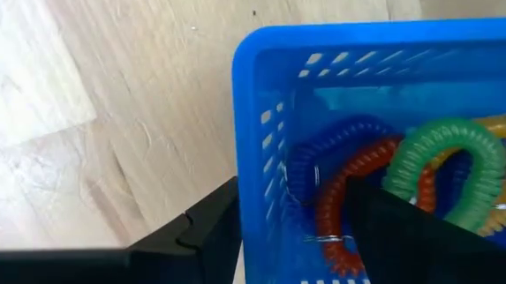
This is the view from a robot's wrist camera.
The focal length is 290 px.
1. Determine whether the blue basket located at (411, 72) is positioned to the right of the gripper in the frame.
yes
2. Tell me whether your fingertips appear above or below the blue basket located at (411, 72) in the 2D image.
below
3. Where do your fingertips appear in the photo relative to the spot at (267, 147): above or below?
below
